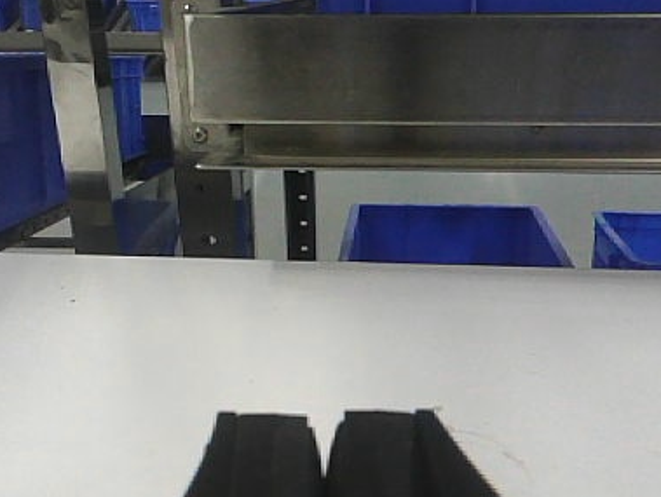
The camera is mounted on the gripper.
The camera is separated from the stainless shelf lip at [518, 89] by 21.5 inches.
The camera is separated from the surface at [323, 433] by 17.3 inches.
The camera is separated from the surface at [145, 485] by 16.0 inches.
